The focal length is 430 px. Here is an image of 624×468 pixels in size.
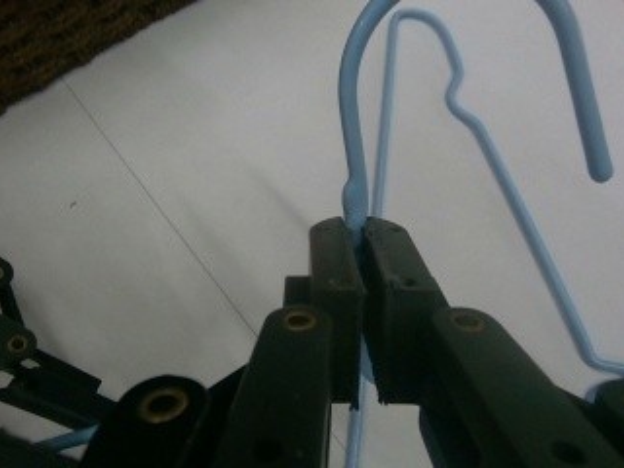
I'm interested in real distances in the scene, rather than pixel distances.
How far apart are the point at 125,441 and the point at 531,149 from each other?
0.23 meters

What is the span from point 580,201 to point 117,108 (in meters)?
0.25

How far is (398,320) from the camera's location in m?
0.08

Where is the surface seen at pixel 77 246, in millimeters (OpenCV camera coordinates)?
(-113, 6, 204)

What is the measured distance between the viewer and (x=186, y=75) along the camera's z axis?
0.24 metres

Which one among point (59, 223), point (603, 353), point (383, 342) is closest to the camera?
point (383, 342)

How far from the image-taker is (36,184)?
0.21m

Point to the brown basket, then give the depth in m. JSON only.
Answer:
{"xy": [22, 47], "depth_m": 0.213}

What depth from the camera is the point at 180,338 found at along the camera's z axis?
189 mm

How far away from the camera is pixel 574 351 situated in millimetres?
186

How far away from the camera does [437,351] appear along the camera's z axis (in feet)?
0.22

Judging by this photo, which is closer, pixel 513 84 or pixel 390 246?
pixel 390 246

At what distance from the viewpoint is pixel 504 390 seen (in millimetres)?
55

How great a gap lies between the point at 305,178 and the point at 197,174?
0.06m

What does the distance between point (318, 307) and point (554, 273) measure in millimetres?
163

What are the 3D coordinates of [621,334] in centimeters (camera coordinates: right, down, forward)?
(14.0, 4.5, 18.9)

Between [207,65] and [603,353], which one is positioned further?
[207,65]

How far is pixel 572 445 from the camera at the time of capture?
0.153ft
